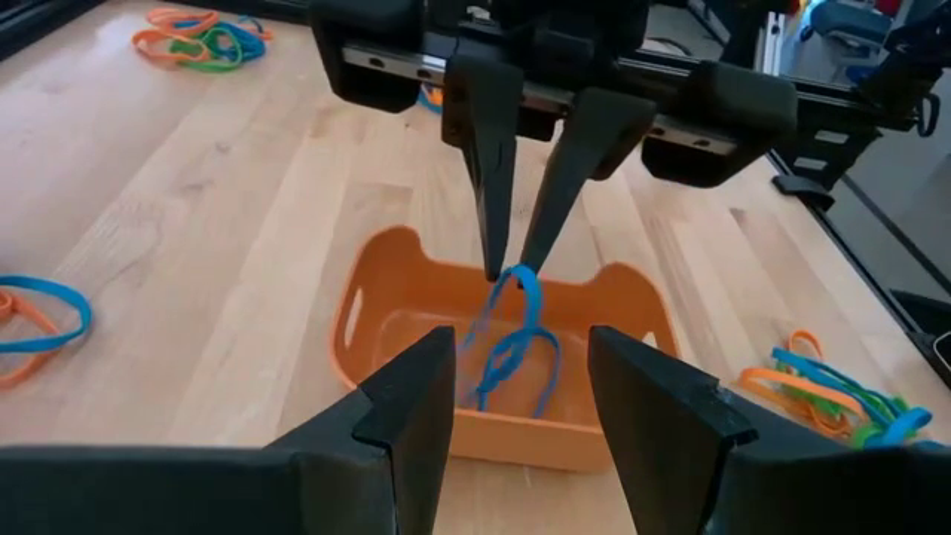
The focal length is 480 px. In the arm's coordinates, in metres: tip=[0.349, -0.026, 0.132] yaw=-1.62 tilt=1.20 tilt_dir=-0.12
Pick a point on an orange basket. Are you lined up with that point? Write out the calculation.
Orange basket: at (410, 294)
Spot straight below the gripper: below the image
Offset right in the image ≈ -0.030 m
Offset up in the image ≈ 0.127 m
Image right, in the arm's axes = (cos(yaw), sin(yaw)) = (cos(-1.62), sin(-1.62)) = (-0.049, -0.999)
Image up, in the arm's axes = (-sin(yaw), cos(yaw)) = (0.999, -0.049)
Move = offset right · image right + offset up · image up = -0.030 · (-0.049, -0.999) + 0.127 · (0.999, -0.049) = (0.128, 0.024) m
New position = tip + move = (0.349, -0.026) + (0.128, 0.024) = (0.477, -0.002) m
Length of the move = √(0.128² + 0.024²) = 0.130 m
Lined up (within 0.02 m)? 0.130 ≥ 0.02, so no
